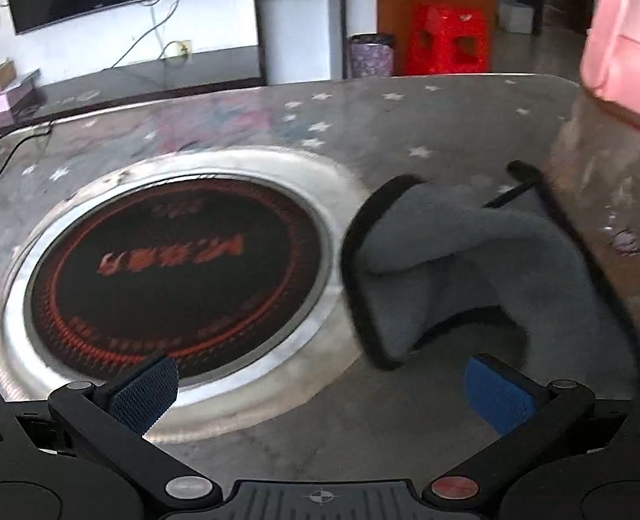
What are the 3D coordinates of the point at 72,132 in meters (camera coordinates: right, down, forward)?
(-0.335, -0.171, 0.528)

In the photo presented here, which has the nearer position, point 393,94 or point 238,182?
point 238,182

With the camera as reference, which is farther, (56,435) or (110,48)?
(110,48)

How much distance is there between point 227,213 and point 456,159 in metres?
0.221

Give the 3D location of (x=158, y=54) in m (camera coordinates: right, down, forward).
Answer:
(-0.864, -1.088, 2.120)

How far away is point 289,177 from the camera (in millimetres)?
402

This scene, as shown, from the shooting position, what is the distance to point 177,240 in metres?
0.341

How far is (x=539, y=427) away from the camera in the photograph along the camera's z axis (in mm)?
73

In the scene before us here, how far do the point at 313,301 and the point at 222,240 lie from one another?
97mm

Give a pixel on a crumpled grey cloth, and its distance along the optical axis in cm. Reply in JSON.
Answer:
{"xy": [469, 269], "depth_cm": 21.7}

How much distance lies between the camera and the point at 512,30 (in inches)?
143.75

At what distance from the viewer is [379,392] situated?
9.05 inches

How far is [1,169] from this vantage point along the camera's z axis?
1.462ft

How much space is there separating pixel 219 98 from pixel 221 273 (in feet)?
1.118

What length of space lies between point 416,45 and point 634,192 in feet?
7.425

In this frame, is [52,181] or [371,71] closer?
[52,181]

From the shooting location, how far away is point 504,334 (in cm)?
25.3

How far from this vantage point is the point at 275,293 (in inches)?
11.51

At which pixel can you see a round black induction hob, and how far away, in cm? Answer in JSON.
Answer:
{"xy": [179, 269], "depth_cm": 31.5}
